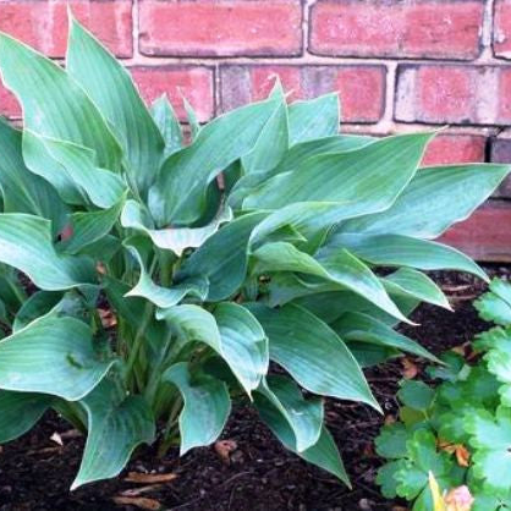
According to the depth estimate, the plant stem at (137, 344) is 5 ft from the camera.
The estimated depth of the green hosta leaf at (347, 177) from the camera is 5 ft.
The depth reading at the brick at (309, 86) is 6 ft.
